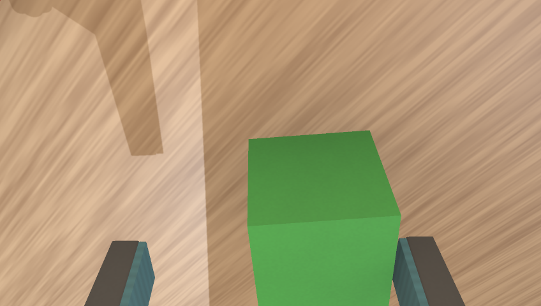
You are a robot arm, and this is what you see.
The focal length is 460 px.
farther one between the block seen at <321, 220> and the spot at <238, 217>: spot at <238, 217>
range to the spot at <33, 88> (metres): 0.12
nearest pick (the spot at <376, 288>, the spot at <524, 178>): spot at <376, 288>
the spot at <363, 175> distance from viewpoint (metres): 0.11
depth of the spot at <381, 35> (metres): 0.11
